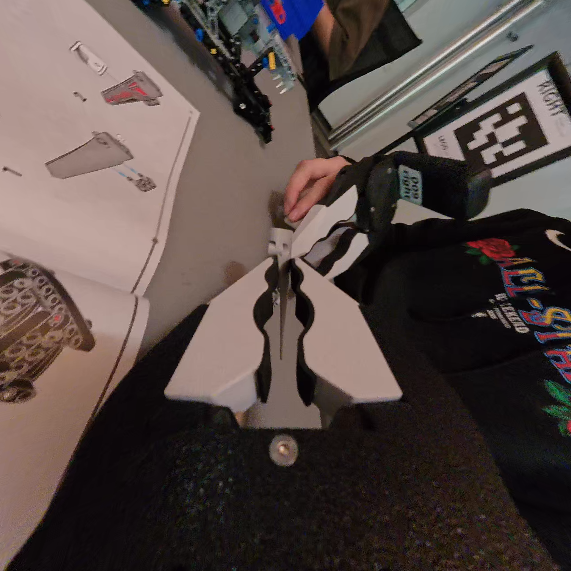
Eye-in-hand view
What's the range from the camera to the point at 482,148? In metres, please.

0.636 metres

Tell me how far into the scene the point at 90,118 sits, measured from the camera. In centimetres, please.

14.0 centimetres

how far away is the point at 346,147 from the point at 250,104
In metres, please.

4.077 metres

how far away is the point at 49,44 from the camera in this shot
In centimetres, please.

13.5 centimetres

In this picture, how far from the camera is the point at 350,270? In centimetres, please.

39.8 centimetres

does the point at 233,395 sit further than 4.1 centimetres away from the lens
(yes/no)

yes

